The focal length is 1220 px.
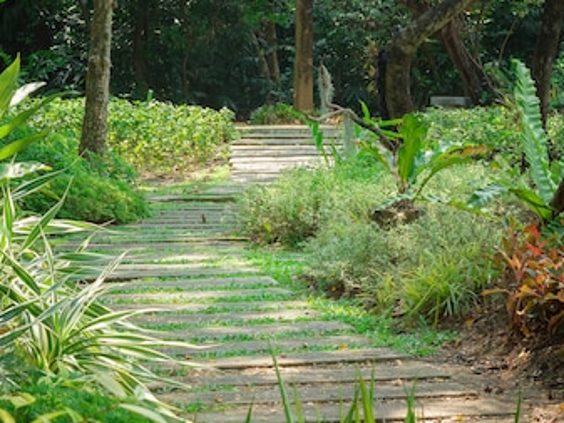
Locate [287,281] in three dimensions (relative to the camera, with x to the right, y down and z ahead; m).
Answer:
(0.04, 0.52, 9.11)

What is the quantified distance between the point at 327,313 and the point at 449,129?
32.9ft

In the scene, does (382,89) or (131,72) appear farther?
(131,72)

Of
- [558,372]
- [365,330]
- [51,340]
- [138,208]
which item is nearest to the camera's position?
[51,340]

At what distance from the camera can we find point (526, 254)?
717cm

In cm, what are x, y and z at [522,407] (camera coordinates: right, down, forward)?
(116, 94, 588)

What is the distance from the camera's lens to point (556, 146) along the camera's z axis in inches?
619

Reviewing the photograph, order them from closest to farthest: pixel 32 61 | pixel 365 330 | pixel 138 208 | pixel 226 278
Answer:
pixel 365 330 → pixel 226 278 → pixel 138 208 → pixel 32 61

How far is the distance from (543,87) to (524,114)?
4565 mm

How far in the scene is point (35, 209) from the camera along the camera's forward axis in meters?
10.6

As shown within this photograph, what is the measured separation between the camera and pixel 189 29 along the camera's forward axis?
27.3m

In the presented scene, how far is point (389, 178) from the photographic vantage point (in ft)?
38.5

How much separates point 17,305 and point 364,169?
8.48 m

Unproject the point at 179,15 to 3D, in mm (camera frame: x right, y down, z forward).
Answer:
(-2255, -4321, 27138)

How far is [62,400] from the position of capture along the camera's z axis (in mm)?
4049

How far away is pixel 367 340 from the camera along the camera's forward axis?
7292 millimetres

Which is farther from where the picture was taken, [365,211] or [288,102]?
[288,102]

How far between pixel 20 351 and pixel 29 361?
9 cm

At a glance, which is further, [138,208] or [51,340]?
[138,208]

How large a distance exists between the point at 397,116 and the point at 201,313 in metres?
5.78

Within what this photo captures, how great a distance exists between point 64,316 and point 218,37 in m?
23.5

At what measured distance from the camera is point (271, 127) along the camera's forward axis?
21309 millimetres

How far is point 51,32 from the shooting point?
2787 cm
